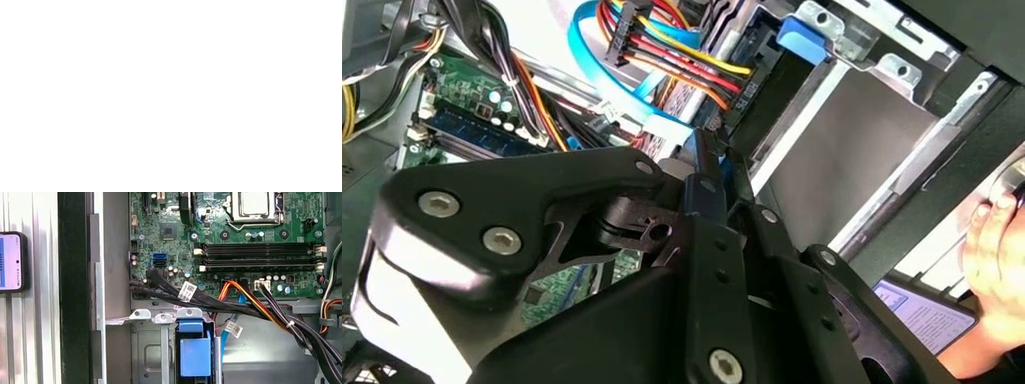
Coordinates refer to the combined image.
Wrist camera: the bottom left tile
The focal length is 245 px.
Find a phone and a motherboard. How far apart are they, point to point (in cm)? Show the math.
Phone: at (8, 262), depth: about 31.4 cm
Motherboard: at (242, 226), depth: about 30.6 cm
Offset across the image: about 30.5 cm
Depth offset = 31.4 - 30.6 = 0.8 cm
Total distance = sqrt(offset across the image^2 + depth offset^2) = sqrt(30.5^2 + 0.8^2) = 30.5 cm
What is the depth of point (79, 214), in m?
0.151
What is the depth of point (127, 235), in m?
0.303
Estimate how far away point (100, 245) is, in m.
0.159
